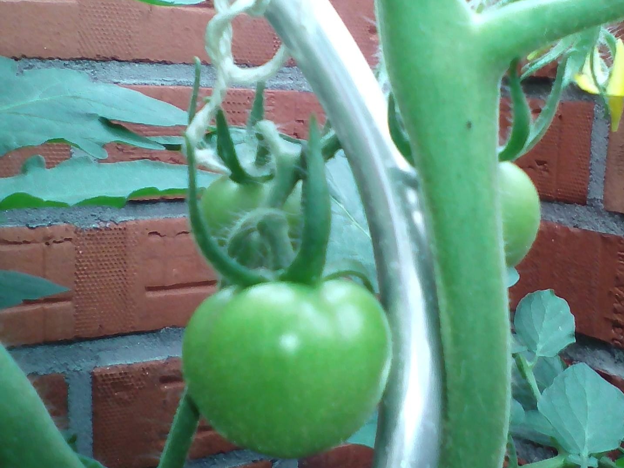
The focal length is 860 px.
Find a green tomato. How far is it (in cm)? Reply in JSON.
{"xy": [288, 364], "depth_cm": 20.0}
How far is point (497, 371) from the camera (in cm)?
20.5
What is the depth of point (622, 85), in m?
0.34
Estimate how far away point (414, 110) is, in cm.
19.8
